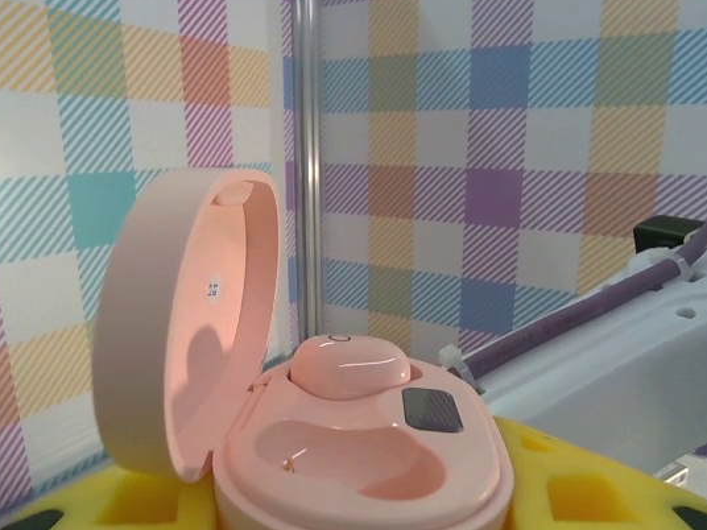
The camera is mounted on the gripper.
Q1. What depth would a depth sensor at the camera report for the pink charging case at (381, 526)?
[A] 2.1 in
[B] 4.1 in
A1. A

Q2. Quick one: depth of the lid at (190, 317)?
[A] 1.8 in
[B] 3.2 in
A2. B

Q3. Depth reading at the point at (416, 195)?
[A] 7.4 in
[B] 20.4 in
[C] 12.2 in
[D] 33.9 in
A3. D

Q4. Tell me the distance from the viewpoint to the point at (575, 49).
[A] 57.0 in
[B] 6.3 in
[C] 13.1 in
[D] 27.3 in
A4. D

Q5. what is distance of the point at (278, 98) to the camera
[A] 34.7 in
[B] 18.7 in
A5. A

